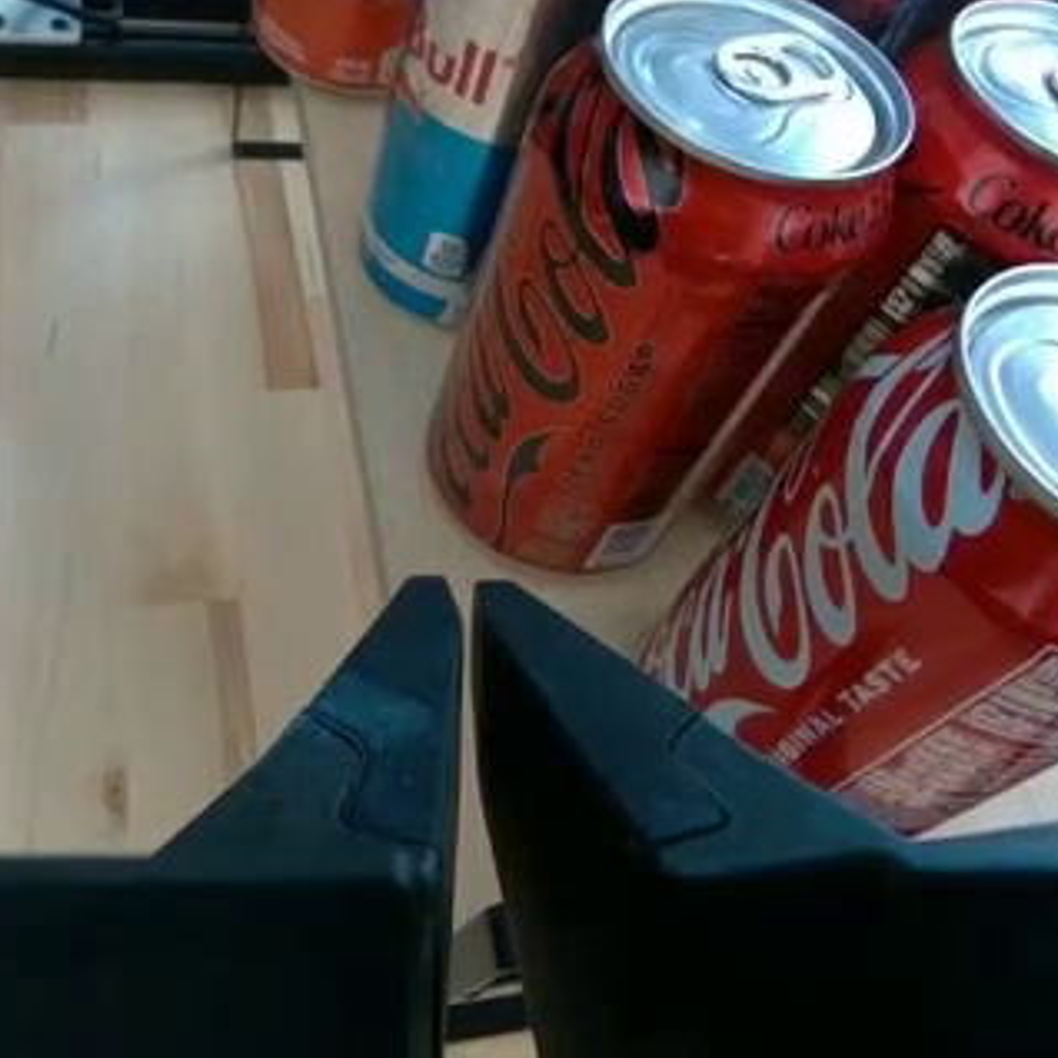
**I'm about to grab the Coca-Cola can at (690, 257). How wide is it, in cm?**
5.9

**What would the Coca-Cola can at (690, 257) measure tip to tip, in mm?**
126

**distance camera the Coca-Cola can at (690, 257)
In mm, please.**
172

